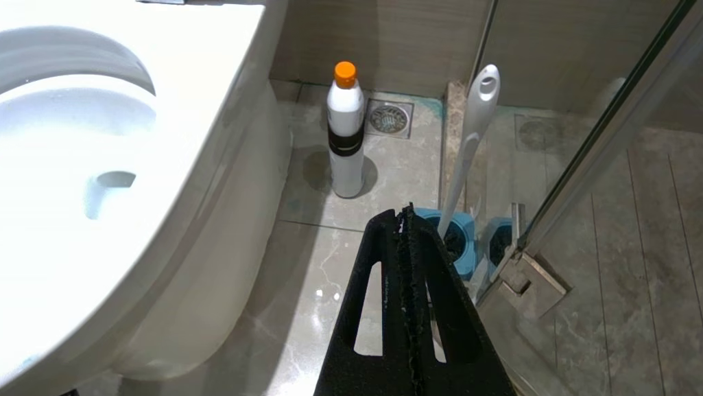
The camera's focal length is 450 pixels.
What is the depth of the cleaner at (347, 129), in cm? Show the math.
Actual size ≈ 5.4 cm
Edges: (328, 129), (363, 129)
Size in the image = 363 - 328 = 35 px
Distance from the camera = focal length × actual size / size in the image = 450 × 5.4 / 35 = 69.4 cm
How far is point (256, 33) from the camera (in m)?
0.466
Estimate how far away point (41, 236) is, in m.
0.534
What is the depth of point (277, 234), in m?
0.785
